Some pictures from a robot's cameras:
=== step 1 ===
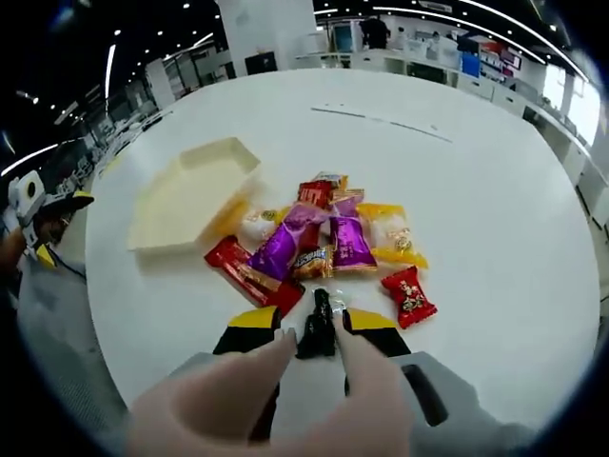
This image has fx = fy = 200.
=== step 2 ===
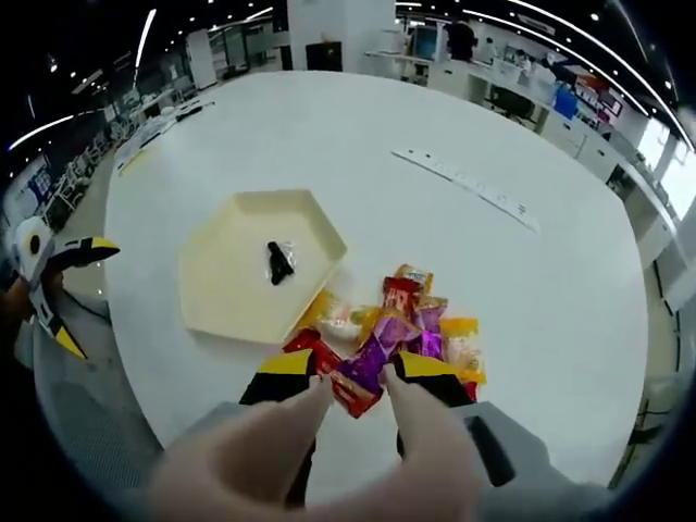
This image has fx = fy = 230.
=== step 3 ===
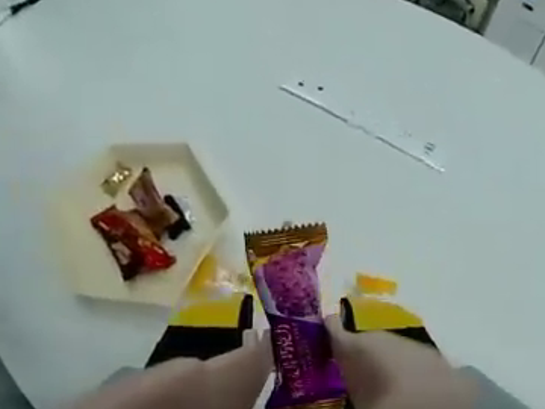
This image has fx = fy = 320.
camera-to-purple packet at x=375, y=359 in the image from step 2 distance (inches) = 7
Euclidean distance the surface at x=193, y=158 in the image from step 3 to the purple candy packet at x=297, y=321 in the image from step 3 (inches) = 11
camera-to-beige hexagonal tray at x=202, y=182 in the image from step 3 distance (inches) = 14
